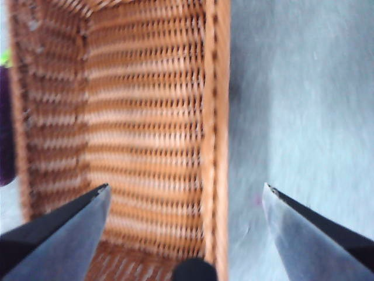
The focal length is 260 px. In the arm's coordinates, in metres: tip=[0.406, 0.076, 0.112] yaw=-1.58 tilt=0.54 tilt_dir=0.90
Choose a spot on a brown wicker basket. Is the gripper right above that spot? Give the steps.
Brown wicker basket: pixel (146, 116)
Going straight down, the gripper lands at: (218, 176)
Error right in the picture ~ -0.081 m
Error up in the picture ~ 0.040 m
Picture right, in the arm's axes = (cos(yaw), sin(yaw)) = (cos(-1.58), sin(-1.58)) = (-0.009, -1.000)
Picture up, in the arm's axes = (-sin(yaw), cos(yaw)) = (1.000, -0.009)
Move = error right * picture right + error up * picture up = -0.081 * (-0.009, -1.000) + 0.040 * (1.000, -0.009) = (0.041, 0.081) m
New position = tip + move = (0.406, 0.076) + (0.041, 0.081) = (0.447, 0.157) m
Length of the move = sqrt(0.041**2 + 0.081**2) = 0.091 m
Lined up (within 0.02 m)? 0.091 >= 0.02, so no
